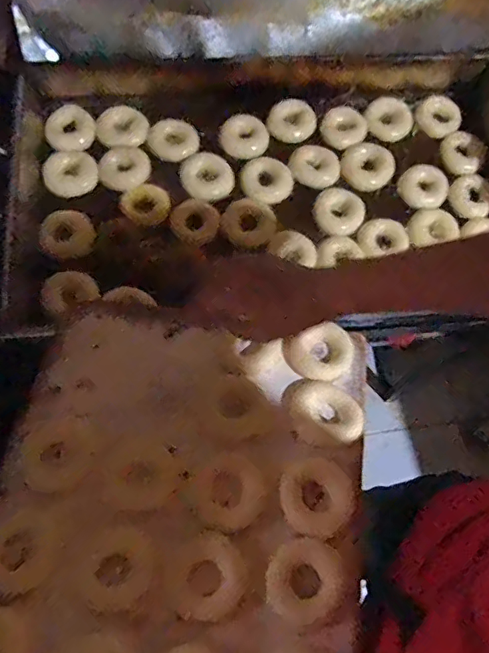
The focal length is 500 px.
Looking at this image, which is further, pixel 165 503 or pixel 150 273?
pixel 150 273

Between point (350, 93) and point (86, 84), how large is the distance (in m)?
0.497

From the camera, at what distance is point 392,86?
3.114 feet

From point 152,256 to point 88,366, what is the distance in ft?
0.813

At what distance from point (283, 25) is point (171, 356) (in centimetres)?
65.5

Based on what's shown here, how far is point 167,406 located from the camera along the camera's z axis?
62.8 cm

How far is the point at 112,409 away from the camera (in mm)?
632

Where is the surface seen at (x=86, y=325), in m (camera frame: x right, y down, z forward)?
(-0.218, -0.002, 0.701)

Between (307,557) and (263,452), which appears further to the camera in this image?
(263,452)

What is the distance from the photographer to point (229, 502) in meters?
0.566

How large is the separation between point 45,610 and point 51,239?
524 mm

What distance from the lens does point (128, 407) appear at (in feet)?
2.076

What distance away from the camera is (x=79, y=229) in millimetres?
840

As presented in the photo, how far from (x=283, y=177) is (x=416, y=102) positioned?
30.7 cm

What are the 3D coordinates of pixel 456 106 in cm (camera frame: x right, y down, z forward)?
(40.5, -41.9, 94.2)

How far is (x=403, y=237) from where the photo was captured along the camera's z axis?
0.854 m

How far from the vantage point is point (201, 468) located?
589 millimetres

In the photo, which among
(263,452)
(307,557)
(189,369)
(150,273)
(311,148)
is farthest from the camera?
(311,148)

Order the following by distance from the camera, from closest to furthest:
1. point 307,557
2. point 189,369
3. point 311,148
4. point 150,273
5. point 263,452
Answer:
1. point 307,557
2. point 263,452
3. point 189,369
4. point 150,273
5. point 311,148

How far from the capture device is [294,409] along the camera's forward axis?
613 mm

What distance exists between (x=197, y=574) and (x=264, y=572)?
0.070m

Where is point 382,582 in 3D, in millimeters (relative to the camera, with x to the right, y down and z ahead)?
(143, 264, 518)

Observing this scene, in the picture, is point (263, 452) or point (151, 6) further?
point (151, 6)
